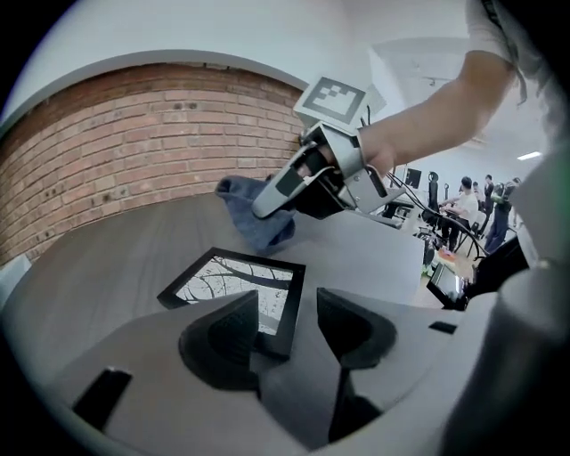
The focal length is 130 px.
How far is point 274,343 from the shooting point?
0.091 m

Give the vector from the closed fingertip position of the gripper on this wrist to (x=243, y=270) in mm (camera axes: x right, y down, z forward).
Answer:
(-66, 7, 61)

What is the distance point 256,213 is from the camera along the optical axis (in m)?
0.165

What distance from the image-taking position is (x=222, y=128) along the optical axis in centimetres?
54.8

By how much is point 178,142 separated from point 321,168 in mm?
694

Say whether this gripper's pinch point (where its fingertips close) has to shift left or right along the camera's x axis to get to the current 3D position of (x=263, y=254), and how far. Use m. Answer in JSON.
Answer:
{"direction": "left", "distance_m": 0.047}

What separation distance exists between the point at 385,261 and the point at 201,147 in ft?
2.611

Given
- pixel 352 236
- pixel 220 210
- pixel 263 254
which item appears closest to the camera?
pixel 263 254

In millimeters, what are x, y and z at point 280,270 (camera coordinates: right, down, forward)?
(-9, 60, 175)

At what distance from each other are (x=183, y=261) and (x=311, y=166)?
0.233m

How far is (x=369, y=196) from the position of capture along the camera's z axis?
0.131 metres

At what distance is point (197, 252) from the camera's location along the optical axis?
208 millimetres

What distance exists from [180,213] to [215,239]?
0.819 feet

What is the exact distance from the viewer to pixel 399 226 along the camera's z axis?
14.68 inches

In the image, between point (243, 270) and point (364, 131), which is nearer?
point (364, 131)

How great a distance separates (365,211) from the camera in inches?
5.45

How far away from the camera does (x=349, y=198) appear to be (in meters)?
0.141

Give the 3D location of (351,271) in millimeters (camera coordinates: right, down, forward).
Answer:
(97, 69, 185)

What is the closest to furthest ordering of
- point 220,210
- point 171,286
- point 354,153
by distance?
point 354,153
point 171,286
point 220,210

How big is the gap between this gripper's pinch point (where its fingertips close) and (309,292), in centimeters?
5.5

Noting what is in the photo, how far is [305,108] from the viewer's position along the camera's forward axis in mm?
105

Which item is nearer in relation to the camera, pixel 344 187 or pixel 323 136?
pixel 323 136

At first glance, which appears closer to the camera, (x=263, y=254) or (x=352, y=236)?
(x=263, y=254)

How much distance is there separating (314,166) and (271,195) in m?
0.057

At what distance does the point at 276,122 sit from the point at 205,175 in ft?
1.717

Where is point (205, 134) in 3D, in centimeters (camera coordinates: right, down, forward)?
(-38.9, -44.0, 51.2)

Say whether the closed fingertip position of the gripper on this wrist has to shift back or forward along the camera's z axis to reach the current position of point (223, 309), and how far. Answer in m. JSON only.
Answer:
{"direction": "back", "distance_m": 0.052}
